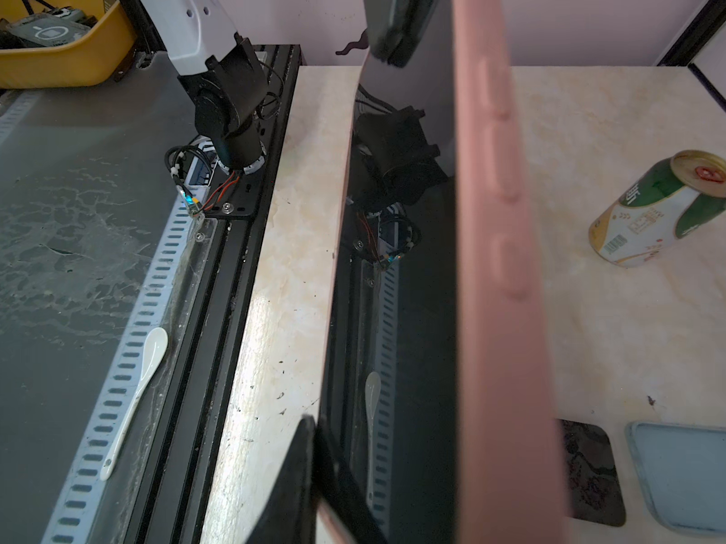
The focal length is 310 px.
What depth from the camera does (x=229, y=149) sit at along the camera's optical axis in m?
0.38

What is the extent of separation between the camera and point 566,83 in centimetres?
54.7

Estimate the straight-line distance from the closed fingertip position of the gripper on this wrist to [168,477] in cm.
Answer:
27.3

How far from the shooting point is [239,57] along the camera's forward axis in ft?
1.07

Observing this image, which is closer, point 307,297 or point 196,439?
point 196,439

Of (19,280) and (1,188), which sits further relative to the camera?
(1,188)

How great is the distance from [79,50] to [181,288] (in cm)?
46.1

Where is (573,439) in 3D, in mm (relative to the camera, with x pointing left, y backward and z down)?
(-187, -293, 140)

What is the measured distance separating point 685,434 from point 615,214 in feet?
0.66

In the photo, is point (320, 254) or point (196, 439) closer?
point (196, 439)

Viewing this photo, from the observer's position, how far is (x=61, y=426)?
0.28 meters

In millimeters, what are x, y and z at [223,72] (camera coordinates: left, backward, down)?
(149, -309, -199)

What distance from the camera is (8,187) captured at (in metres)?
0.41

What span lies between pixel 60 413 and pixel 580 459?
488mm

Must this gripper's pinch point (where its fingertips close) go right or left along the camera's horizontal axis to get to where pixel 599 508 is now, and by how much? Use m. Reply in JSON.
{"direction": "right", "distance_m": 0.199}

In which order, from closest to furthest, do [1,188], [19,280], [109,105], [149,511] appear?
[149,511] → [19,280] → [1,188] → [109,105]

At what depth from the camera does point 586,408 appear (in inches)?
12.26

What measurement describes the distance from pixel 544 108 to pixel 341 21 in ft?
1.31

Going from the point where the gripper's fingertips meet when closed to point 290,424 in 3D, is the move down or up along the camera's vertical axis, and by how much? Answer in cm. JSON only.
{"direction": "down", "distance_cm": 8.9}

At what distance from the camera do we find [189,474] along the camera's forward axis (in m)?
0.27

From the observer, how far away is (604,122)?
0.50 meters

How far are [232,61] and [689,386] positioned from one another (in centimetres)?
56.0

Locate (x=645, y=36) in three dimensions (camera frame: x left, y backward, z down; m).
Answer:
(-0.534, -0.606, -0.416)

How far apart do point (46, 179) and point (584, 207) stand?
0.77m

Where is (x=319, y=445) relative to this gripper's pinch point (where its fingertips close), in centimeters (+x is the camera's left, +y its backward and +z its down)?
(0.5, 1.6, -0.5)

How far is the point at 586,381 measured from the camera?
323 millimetres

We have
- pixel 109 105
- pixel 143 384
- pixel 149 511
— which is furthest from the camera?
pixel 109 105
